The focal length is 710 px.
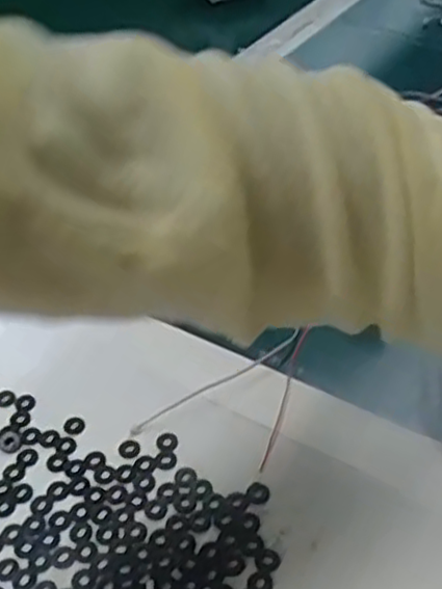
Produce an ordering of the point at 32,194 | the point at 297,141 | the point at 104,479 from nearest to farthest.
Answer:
the point at 32,194
the point at 297,141
the point at 104,479

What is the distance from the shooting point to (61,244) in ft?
0.530

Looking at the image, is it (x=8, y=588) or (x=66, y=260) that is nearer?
(x=66, y=260)

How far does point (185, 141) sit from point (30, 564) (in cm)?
21.0

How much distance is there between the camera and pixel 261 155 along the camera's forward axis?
0.196 m

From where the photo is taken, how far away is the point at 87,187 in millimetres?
164

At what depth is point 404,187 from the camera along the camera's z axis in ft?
0.724

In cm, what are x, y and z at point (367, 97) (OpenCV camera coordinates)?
(4.5, -6.0, 22.3)

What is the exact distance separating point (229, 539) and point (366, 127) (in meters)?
0.183

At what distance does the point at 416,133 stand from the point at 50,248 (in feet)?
0.418

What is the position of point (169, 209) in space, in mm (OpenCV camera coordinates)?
(-13, -20, 175)

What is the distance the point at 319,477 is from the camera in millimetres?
321

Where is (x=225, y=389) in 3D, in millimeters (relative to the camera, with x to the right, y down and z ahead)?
(2, 49, 366)

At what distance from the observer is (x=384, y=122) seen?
0.734 feet

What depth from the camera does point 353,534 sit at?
300 millimetres

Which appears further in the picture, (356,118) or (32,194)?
(356,118)

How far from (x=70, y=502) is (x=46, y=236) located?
199 mm

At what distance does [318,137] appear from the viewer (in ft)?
0.691

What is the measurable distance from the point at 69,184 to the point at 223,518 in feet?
0.652

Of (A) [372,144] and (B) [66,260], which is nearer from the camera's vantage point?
(B) [66,260]

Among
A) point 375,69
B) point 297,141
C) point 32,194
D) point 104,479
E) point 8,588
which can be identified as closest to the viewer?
point 32,194

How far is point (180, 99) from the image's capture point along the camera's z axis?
0.183 meters

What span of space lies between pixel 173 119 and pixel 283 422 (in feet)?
0.666
